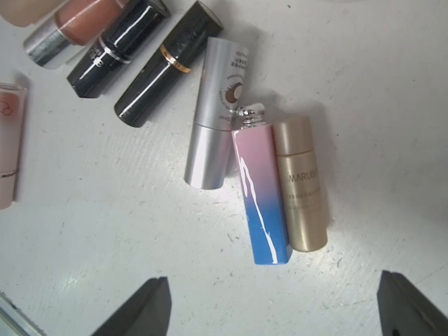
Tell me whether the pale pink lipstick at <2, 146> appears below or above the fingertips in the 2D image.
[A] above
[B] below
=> A
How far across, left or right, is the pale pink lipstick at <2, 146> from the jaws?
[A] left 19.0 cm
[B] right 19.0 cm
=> A
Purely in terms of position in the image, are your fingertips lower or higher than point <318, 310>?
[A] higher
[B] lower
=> A
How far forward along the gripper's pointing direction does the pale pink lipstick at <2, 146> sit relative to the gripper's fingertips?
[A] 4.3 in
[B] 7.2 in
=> A
